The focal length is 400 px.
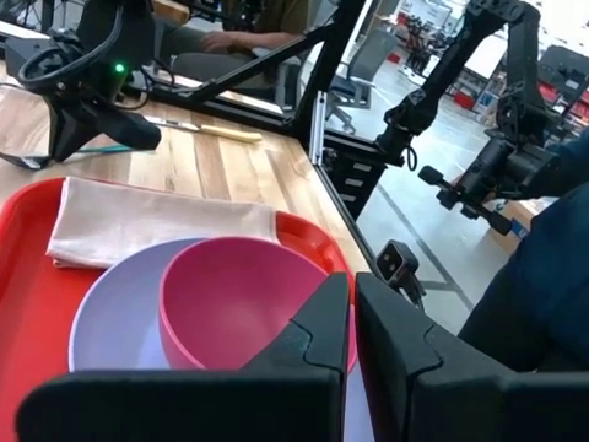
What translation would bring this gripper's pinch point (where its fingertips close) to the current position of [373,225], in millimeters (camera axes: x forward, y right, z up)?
(2260, 460, -5)

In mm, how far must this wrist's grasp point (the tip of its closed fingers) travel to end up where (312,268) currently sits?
243

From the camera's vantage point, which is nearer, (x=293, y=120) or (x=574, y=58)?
(x=293, y=120)

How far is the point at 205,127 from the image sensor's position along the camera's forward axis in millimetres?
717

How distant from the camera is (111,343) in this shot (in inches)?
12.05

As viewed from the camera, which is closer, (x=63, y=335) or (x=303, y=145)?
(x=63, y=335)

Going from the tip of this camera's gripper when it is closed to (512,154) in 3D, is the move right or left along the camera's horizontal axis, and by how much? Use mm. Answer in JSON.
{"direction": "right", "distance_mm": 296}

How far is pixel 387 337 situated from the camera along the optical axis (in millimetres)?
70

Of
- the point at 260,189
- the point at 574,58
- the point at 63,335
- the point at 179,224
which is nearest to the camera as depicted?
the point at 63,335

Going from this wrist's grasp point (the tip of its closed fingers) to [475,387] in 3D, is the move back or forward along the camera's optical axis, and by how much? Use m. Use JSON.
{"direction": "back", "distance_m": 0.069}

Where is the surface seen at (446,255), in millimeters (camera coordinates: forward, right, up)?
(2364, 923, -212)

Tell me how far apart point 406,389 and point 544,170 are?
56.7 cm

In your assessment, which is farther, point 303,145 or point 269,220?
point 303,145

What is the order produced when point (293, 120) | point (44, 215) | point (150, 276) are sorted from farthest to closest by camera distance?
point (293, 120) → point (44, 215) → point (150, 276)

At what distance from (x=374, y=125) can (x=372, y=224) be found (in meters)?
1.203

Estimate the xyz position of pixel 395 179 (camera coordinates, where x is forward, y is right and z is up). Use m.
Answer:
(3.120, 0.806, 0.327)

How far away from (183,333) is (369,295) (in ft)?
0.830

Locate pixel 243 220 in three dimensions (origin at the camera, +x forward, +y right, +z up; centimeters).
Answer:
(50.1, -6.3, 0.1)

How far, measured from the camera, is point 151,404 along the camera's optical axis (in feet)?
0.118

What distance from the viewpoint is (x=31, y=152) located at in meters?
0.489

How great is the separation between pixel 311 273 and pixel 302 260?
0.044ft

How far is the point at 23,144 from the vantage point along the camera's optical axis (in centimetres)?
49.8

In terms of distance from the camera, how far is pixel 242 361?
330 mm

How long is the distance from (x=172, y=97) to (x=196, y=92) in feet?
0.151

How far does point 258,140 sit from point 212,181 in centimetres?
20.4

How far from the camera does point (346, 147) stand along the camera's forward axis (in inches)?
34.92

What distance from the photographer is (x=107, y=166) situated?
523mm
